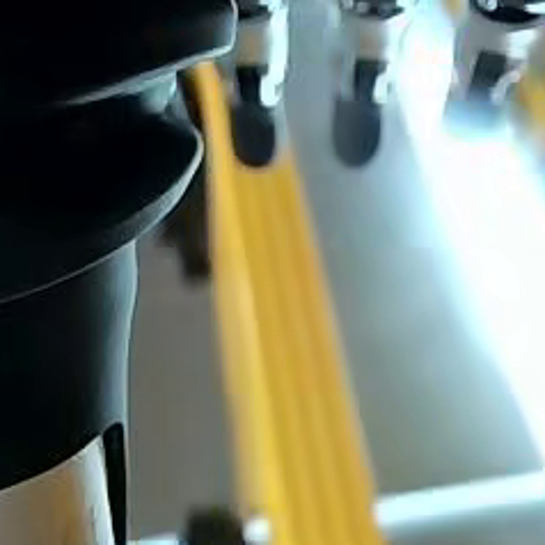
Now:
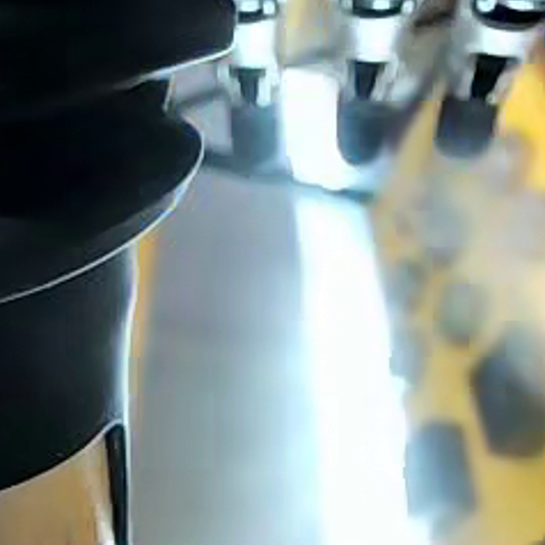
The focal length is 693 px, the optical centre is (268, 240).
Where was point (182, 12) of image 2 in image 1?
on the gripper
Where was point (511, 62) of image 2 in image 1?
on the gripper
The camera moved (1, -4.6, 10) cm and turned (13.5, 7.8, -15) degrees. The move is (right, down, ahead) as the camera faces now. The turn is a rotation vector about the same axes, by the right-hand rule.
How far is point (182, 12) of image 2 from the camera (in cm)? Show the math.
Match in image 1: it moves with the camera, so can't triangulate
Depth by eye ~ 6.1 cm
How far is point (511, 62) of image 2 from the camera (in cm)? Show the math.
Match in image 1: it moves with the camera, so can't triangulate
Depth by eye ~ 15.0 cm
